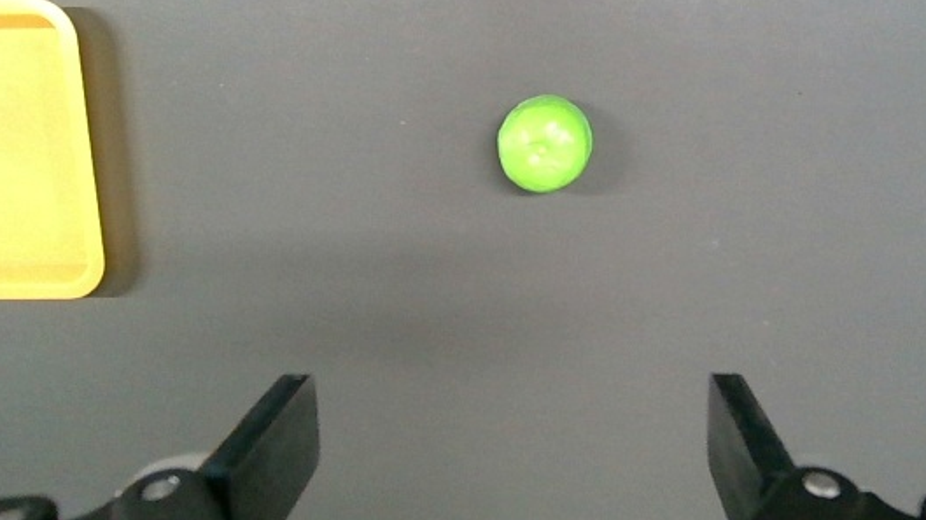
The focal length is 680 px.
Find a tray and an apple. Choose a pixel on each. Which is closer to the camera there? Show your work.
Tray: pixel (32, 263), depth ~ 62.9 cm
Apple: pixel (545, 142), depth ~ 51.7 cm
Comparison: 51.7 < 62.9
Closer to the camera: apple
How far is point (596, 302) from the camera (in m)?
0.610
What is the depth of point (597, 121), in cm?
58.6
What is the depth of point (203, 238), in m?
0.620
